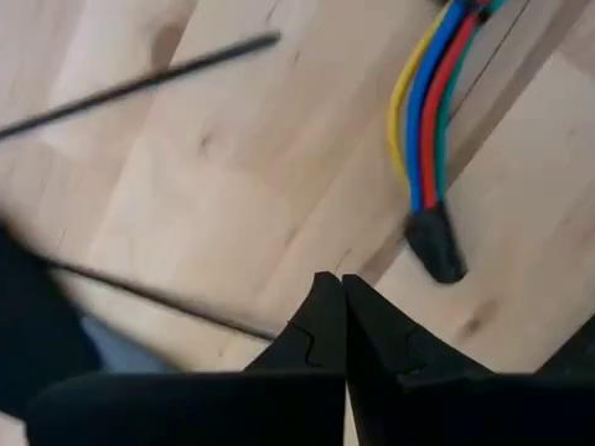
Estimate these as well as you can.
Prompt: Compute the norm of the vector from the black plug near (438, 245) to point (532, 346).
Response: 0.071 m.

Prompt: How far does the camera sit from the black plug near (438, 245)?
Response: 0.171 m.

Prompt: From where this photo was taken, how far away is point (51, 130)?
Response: 0.192 m.

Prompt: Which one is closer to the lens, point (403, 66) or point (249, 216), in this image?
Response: Point (403, 66).

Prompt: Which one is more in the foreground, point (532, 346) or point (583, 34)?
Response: Point (583, 34).

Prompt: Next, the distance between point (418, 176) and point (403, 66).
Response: 0.045 m.

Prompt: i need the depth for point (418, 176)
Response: 0.165 m.

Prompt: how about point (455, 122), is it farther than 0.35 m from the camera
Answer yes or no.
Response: No.

